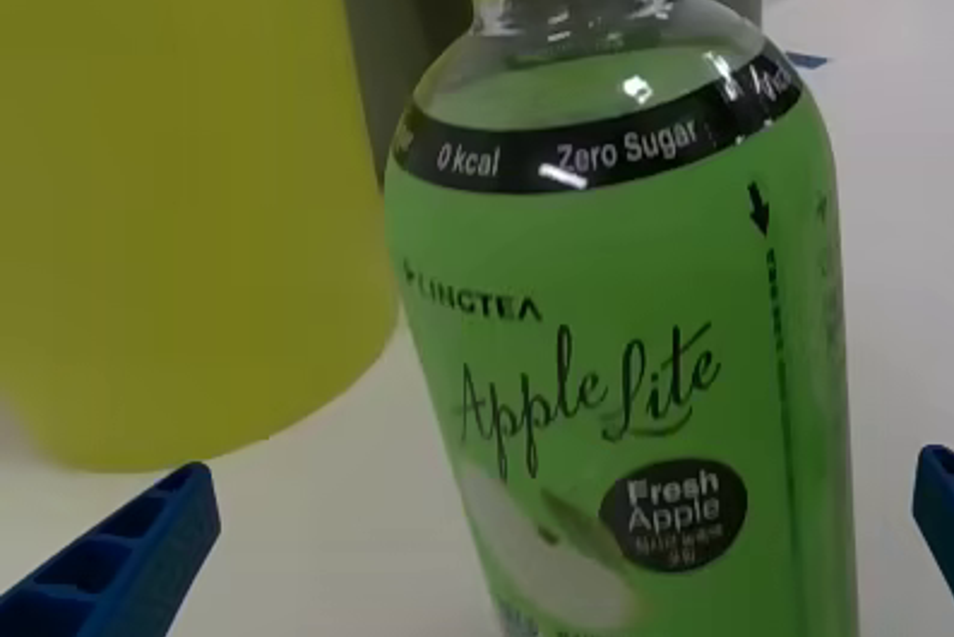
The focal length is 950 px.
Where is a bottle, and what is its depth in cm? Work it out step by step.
Pixel: (630, 474)
Endpoints: (423, 376), (844, 339)
Size in the image = √((844 − 423)² + (376 − 339)²) = 423 px
True size ≈ 5.7 cm
Depth = focal length × true size ÷ size in the image = 950 × 5.7 ÷ 423 = 12.8 cm
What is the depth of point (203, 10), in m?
0.284
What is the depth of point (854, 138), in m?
0.499
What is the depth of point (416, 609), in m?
0.264
